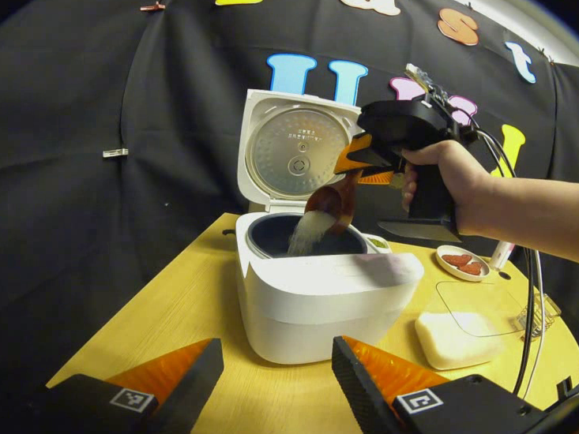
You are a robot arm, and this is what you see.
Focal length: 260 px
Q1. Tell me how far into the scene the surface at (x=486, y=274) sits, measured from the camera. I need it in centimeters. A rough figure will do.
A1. The surface at (x=486, y=274) sits about 58 cm away.

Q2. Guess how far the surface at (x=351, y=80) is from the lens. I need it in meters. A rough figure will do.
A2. The surface at (x=351, y=80) sits about 0.69 m away.

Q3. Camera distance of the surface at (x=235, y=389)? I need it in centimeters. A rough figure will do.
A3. Close to 26 cm.

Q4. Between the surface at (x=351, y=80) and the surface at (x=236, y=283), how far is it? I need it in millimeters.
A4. Approximately 758 mm.

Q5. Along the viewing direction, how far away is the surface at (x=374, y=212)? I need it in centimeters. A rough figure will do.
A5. It's 85 cm away.

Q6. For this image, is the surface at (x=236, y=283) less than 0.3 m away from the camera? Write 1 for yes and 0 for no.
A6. 0

